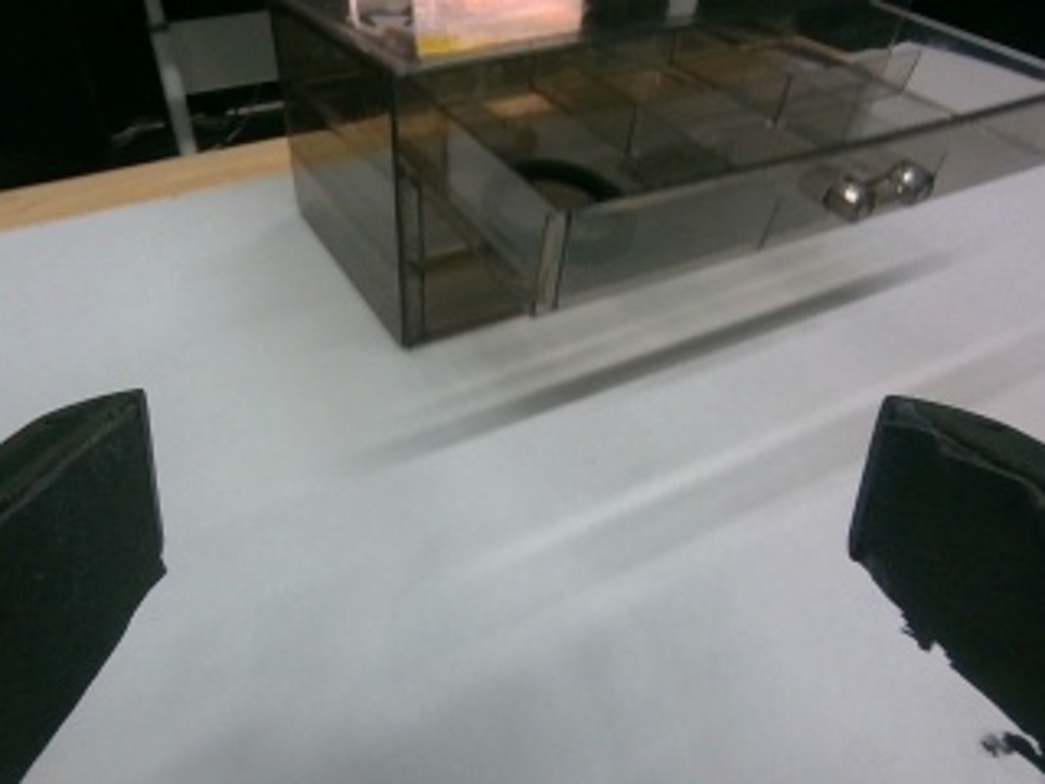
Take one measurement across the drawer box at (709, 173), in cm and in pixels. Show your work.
Real size ≈ 28.2 cm
Edges: (295, 173), (1013, 173)
Size in the image = 1013 − 295 = 718 px
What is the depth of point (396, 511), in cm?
22.2
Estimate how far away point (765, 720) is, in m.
0.174
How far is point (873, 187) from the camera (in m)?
0.206
